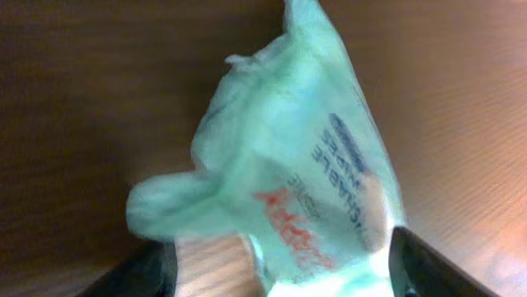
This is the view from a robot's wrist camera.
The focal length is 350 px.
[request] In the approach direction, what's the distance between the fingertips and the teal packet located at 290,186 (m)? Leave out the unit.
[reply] 0.013
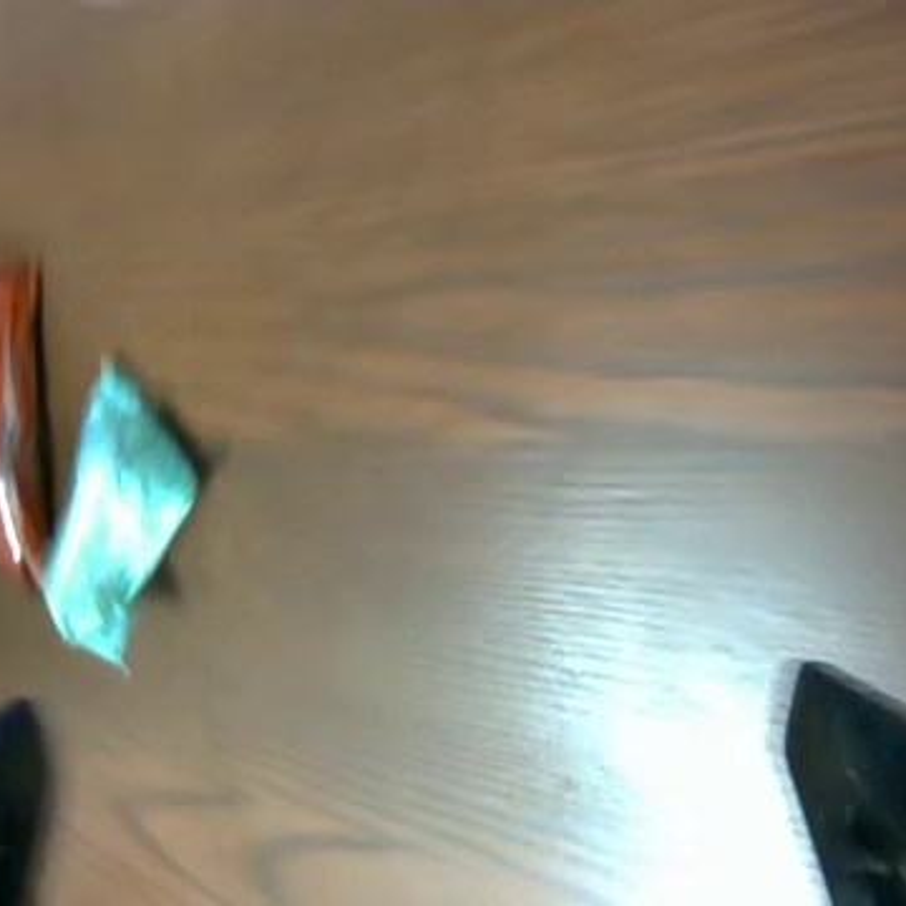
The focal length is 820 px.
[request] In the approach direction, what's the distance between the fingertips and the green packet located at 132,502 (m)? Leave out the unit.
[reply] 0.232
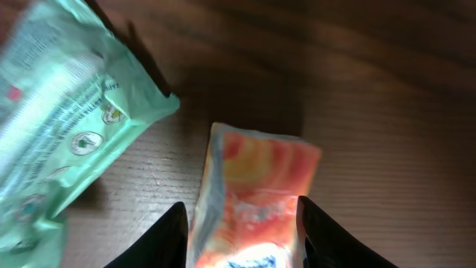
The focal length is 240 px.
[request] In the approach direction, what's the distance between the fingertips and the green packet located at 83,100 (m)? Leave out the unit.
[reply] 0.016
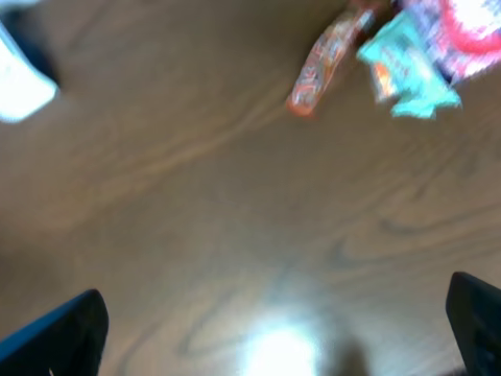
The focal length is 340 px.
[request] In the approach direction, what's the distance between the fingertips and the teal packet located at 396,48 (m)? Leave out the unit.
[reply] 0.340
